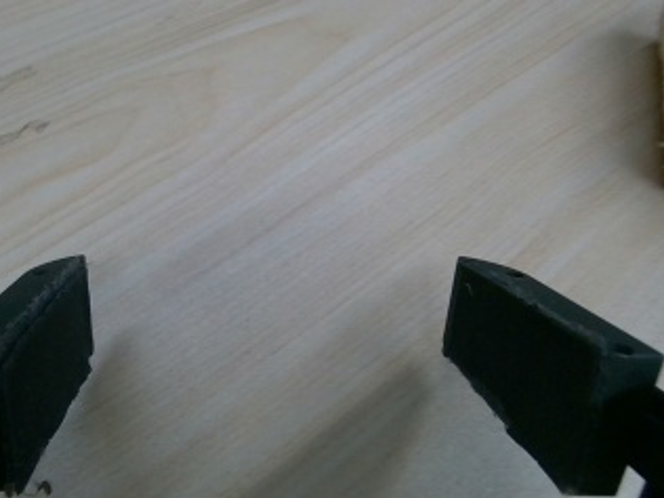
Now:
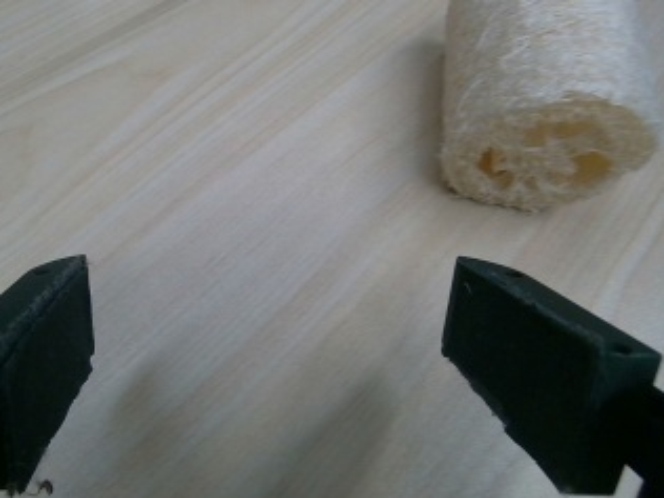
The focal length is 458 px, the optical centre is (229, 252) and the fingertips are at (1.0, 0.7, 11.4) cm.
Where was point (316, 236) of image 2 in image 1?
[518, 214]
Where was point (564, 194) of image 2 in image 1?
out of view
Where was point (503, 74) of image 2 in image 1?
out of view
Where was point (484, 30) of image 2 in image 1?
out of view
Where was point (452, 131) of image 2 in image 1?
out of view
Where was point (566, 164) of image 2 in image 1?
out of view
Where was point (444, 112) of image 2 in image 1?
out of view
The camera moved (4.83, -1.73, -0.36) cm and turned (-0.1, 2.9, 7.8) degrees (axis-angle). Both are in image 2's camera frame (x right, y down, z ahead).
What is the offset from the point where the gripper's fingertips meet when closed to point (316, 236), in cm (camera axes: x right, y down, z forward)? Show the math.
In image 1: (518, 214)
Lens distortion: small
Corrected for the turn = (518, 214) rotated by (0.1, -2.9, -7.8) degrees = (479, 178)
Disparity in x = 479 - 316 = 163 px
Pixels from centre = 479 - 229 = 250 px
Depth = (focal length · move right - pixels from centre · move ahead) / disparity = (458 · 4.83 - 250 · (-0.36)) / 163 = (2212.14 - (-90)) / 163 = 2302.14 / 163 = 14.1 cm
Right of the camera = (x - centre x) · depth / focal length = (316 - 229) · 14.1 / 458 = 2.7 cm
Down from the camera = (y - centre y) · depth / focal length = (236 - 252) · 14.1 / 458 = -0.5 cm
From the fingertips = (right, down, depth) - fingertips = (2.7, -0.5, 14.1) - (1.0, 0.7, 11.4) = (1.7, -1.2, 2.7) cm
Between the fingers? no
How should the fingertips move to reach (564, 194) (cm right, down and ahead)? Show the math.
In image 1: out of view, so can't triangulate
Estimated depth ≈ 12.8 cm
Right of the camera = (x - centre x) · depth / focal length = (564 - 229) · 12.8 / 458 = 9.4 cm
Down from the camera = (y - centre y) · depth / focal length = (194 - 252) · 12.8 / 458 = -1.6 cm
From the fingertips = (right, down, depth) - fingertips = (9.4, -1.6, 12.8) - (1.0, 0.7, 11.4) = (8.4, -2.3, 1.4) cm
Between the fingers? no
